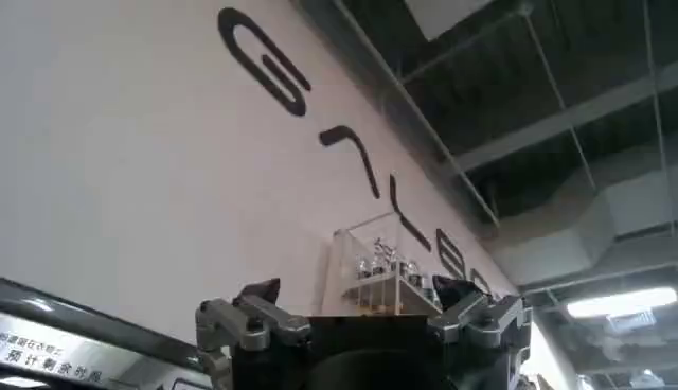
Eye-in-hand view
depth from camera for the spot at pixel <158, 336>
Report lengths in cm.
Answer: roughly 17.1 cm
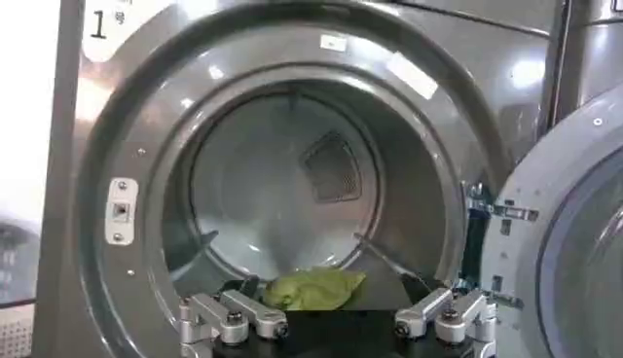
depth from camera for the spot at pixel <564, 230>
Report lengths in cm.
Answer: roughly 17.0 cm
